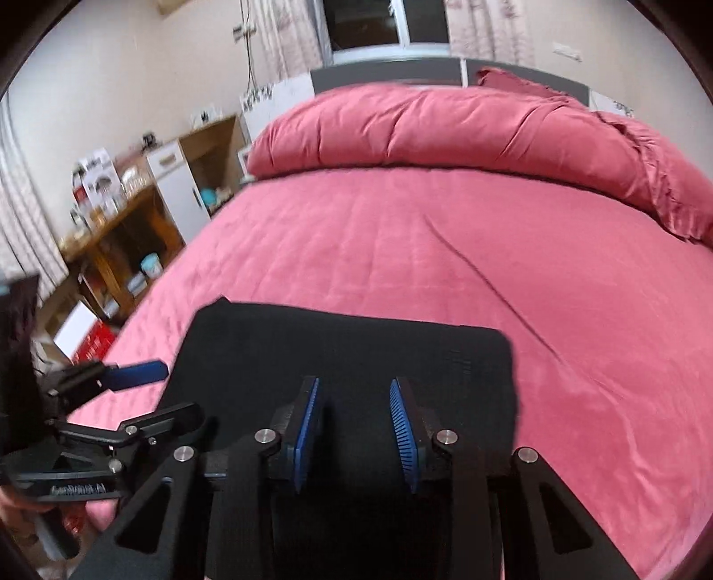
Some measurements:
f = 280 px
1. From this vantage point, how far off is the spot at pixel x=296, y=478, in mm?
64 mm
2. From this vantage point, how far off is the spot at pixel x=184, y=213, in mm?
1303 mm
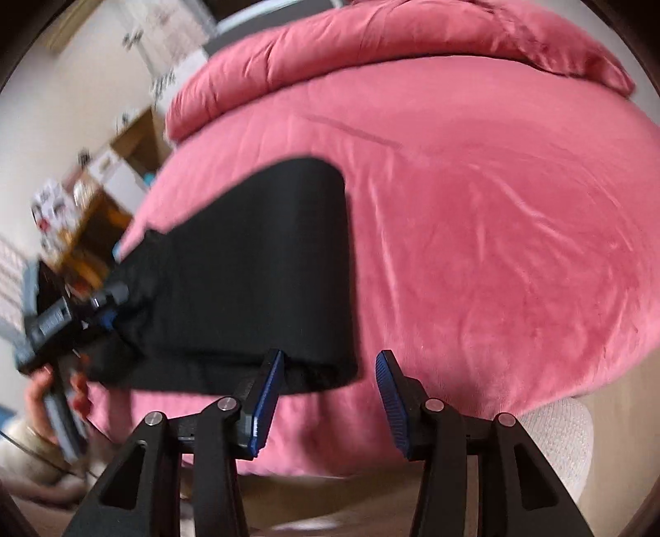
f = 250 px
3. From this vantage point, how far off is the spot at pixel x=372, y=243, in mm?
184 mm
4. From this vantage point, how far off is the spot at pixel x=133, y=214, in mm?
1231 mm
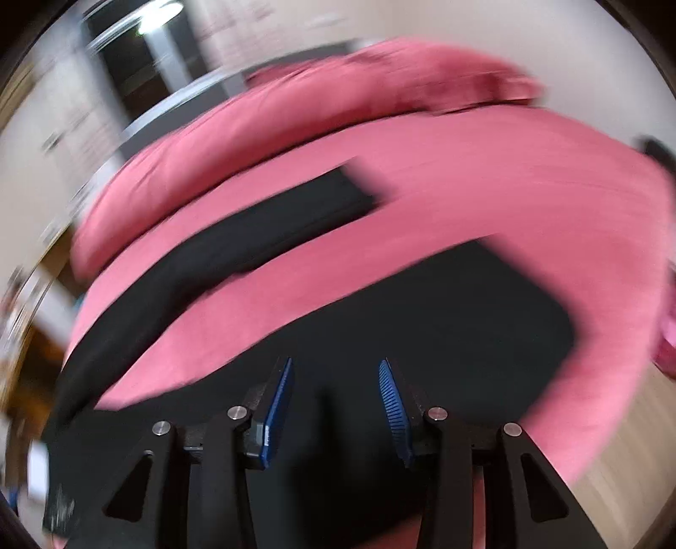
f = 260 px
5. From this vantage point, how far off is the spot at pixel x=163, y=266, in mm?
329 mm
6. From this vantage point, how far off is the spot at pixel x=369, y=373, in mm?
181 mm
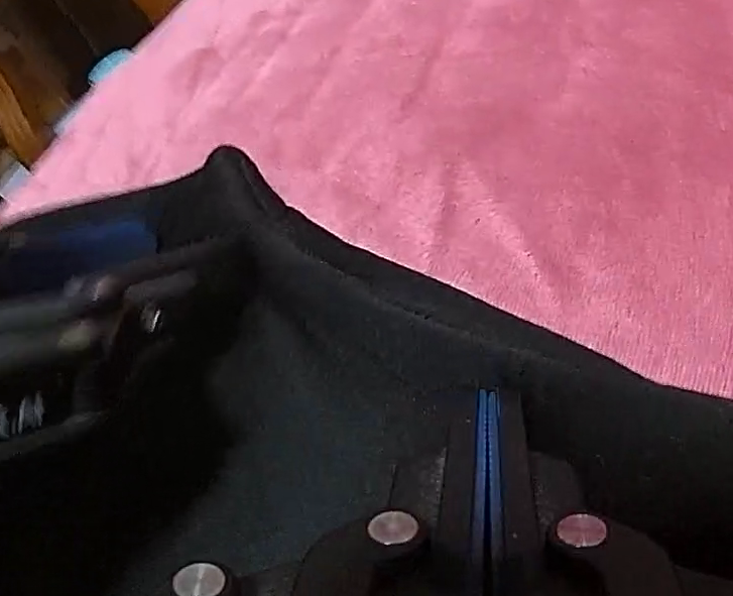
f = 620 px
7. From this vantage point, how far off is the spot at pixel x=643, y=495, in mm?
97 mm
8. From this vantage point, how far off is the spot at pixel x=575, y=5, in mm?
199 mm
